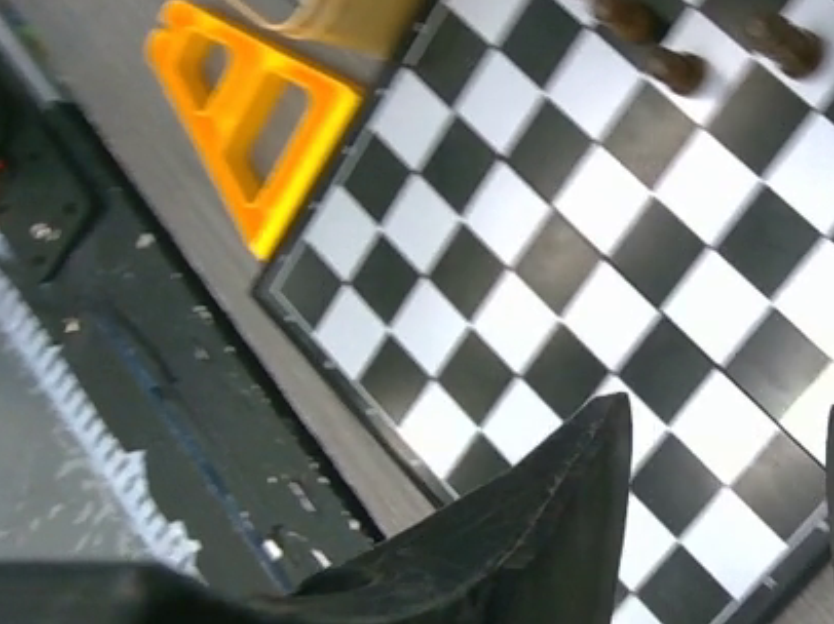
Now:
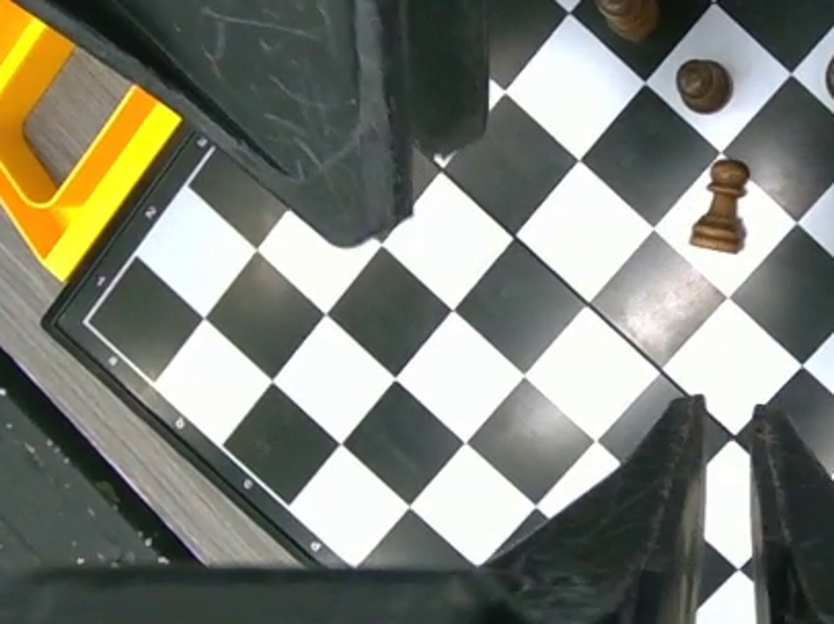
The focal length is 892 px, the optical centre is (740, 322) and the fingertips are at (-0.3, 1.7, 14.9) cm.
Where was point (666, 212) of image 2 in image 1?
[661, 178]
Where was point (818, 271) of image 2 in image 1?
[781, 220]
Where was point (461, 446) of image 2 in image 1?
[515, 379]
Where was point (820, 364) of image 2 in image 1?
[786, 302]
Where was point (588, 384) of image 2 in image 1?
[606, 325]
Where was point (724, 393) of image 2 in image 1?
[709, 329]
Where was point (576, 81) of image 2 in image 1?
[595, 80]
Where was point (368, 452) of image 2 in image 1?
[452, 385]
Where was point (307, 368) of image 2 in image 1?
[411, 319]
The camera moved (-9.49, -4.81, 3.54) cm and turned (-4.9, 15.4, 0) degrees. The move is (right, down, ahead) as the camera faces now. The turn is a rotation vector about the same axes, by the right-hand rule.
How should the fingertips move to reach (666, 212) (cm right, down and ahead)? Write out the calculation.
Match in image 1: (661, 178)
Lens distortion: small
With the camera's turn undone = (661, 178) rotated by (4.9, -15.4, 0) degrees = (403, 86)
Parallax in x = 403 − 666 = -263 px
Pixels from centre = 403 − 740 = -337 px
Depth = (focal length × move right − pixels from centre × move ahead) / parallax = (892 × (-9.49) − (-337) × 3.54) / (-263) = (-8465.08 − (-1192.98)) / (-263) = -7272.1 / (-263) = 27.7 cm
Right of the camera = (x − centre x) × depth / focal length = (666 − 740) × 27.7 / 892 = -2.3 cm
Down from the camera = (y − centre y) × depth / focal length = (212 − 322) × 27.7 / 892 = -3.4 cm
Offset = (right, down, depth) − fingertips = (-2.3, -3.4, 27.7) − (-0.3, 1.7, 14.9) = (-2.0, -5.1, 12.8) cm
Between the fingers? no
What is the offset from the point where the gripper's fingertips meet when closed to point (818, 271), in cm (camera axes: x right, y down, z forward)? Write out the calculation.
Match in image 1: (781, 220)
Lens distortion: small
With the camera's turn undone = (781, 220) rotated by (4.9, -15.4, 0) degrees = (537, 138)
Parallax in x = 537 − 818 = -281 px
Pixels from centre = 537 − 740 = -203 px
Depth = (focal length × move right − pixels from centre × move ahead) / parallax = (892 × (-9.49) − (-203) × 3.54) / (-281) = (-8465.08 − (-718.62)) / (-281) = -7746.46 / (-281) = 27.6 cm
Right of the camera = (x − centre x) × depth / focal length = (818 − 740) × 27.6 / 892 = 2.4 cm
Down from the camera = (y − centre y) × depth / focal length = (271 − 322) × 27.6 / 892 = -1.6 cm
Offset = (right, down, depth) − fingertips = (2.4, -1.6, 27.6) − (-0.3, 1.7, 14.9) = (2.7, -3.3, 12.7) cm
Between the fingers? no
